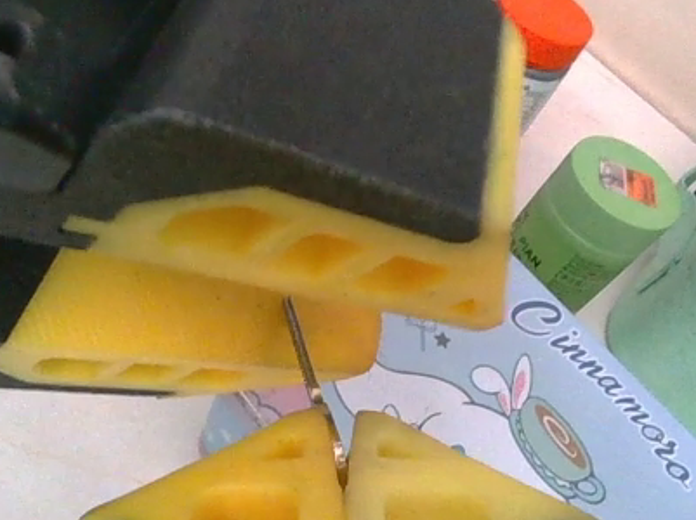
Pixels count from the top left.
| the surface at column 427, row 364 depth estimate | 23.8 cm. |
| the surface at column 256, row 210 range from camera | 6.0 cm. |
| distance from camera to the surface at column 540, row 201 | 29.2 cm. |
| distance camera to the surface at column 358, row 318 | 12.9 cm. |
